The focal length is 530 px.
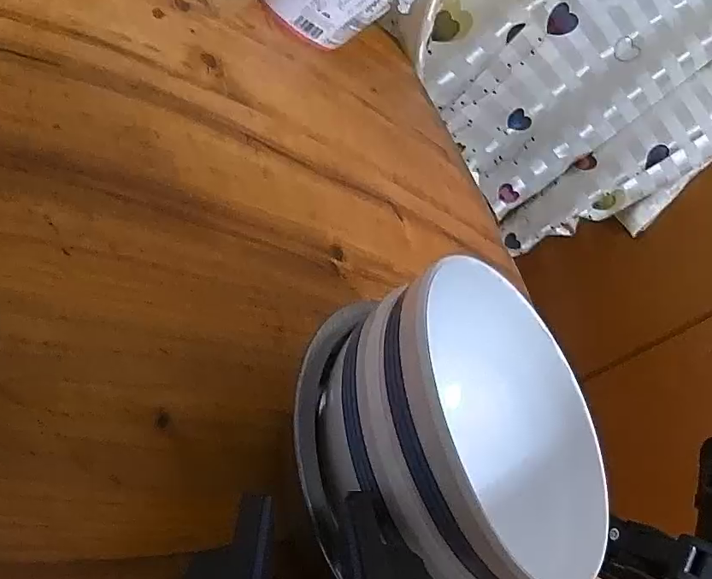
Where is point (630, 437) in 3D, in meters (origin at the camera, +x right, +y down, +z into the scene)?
(0.549, 0.267, 0.904)

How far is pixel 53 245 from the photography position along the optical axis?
149mm

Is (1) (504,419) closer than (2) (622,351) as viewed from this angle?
Yes

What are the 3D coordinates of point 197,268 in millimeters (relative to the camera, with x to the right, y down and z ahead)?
(-59, -9, 191)

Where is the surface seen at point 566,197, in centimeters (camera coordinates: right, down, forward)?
(42.1, -19.3, 98.6)

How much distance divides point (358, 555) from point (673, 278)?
1043mm

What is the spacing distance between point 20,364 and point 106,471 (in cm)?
3.9

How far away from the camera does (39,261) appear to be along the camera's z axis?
14.2 cm

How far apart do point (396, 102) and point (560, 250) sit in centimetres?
72.9

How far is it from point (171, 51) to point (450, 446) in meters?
0.255

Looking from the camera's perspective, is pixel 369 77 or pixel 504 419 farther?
pixel 369 77

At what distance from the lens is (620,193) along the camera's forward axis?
3.104 feet

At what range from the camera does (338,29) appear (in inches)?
16.00

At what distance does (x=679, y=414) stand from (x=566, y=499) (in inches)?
35.28

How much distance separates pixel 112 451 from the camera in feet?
0.427

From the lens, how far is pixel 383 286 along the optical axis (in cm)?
28.1

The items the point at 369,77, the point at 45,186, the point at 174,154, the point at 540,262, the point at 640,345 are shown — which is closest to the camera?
the point at 45,186

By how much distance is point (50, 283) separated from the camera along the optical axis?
142mm

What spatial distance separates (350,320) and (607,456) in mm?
971

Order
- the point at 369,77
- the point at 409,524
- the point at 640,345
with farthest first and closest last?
the point at 640,345, the point at 369,77, the point at 409,524

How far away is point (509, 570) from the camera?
11.1cm

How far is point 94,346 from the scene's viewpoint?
0.469 ft

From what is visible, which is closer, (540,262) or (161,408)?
(161,408)
